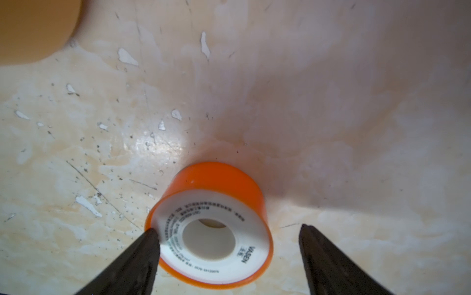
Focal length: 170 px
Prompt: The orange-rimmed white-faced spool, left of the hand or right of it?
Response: left

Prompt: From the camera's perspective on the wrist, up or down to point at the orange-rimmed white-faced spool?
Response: up

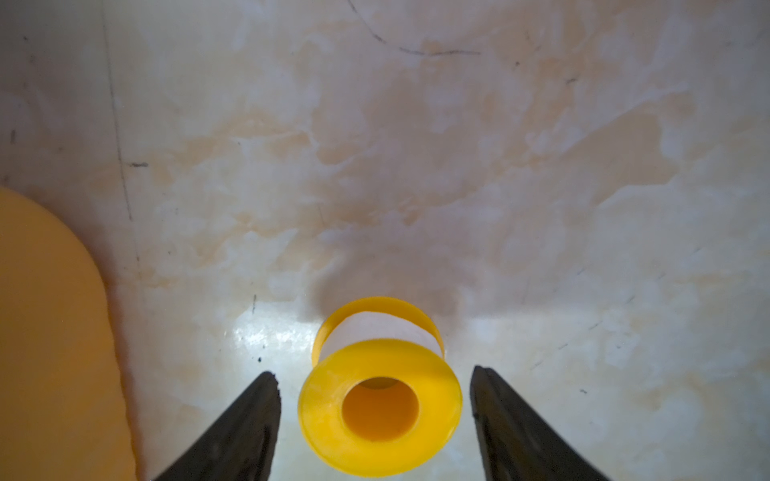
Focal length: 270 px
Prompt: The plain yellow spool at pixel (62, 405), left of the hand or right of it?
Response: left

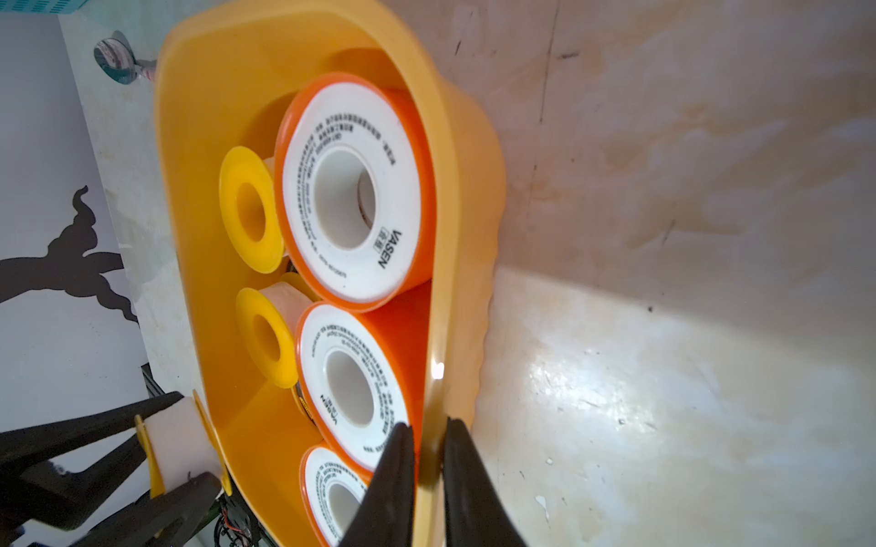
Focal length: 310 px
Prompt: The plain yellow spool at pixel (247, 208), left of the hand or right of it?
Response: left

